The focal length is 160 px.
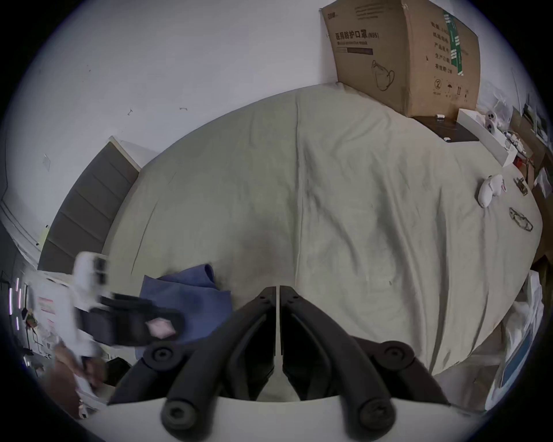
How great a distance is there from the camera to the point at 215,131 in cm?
64.8

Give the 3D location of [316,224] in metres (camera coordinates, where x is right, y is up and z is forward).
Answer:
(0.062, -0.005, 0.250)

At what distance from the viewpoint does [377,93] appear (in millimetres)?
435

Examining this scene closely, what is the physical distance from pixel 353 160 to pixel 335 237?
0.180 m

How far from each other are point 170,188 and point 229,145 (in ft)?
0.839

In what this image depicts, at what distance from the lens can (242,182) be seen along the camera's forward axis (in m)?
0.365

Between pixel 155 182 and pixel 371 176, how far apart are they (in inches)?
31.54

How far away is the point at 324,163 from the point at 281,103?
0.512m

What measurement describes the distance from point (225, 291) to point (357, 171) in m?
0.310

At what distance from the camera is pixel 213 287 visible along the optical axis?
231mm

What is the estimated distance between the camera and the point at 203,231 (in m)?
0.320

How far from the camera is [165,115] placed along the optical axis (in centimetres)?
71.4

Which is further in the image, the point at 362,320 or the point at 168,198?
the point at 168,198

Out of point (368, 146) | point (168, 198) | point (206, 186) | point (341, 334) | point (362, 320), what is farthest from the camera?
point (168, 198)

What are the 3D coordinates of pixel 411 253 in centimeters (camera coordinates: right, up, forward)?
(19.1, -4.5, 17.7)

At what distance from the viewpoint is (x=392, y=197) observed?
0.231 m

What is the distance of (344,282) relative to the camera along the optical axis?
19.3 centimetres

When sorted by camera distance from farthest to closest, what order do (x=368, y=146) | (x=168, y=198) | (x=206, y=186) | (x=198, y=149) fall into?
(x=198, y=149)
(x=168, y=198)
(x=206, y=186)
(x=368, y=146)

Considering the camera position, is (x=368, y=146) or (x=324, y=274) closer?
(x=324, y=274)

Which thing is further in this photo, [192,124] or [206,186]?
[192,124]

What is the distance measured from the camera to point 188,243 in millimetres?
316

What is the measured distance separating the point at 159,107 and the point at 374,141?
1.120 metres

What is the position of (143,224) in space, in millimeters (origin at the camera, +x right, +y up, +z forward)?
(-459, -9, 442)
